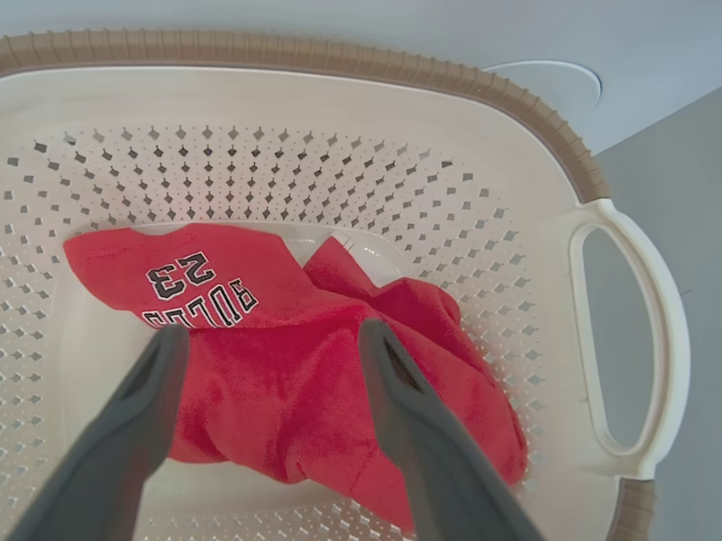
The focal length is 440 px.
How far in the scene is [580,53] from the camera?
0.861 ft

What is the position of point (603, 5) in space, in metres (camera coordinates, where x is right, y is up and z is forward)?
(0.113, 0.124, 0.225)

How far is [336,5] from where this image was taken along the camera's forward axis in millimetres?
198

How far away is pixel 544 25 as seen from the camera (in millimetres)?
234

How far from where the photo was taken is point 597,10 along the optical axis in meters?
0.228

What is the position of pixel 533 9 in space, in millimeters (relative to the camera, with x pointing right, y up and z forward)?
(80, 122, 221)

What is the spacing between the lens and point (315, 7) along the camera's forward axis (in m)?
0.197

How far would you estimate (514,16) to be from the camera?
0.225m

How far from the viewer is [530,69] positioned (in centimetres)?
27.2

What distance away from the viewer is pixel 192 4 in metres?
0.180

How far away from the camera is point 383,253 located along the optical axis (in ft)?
0.848
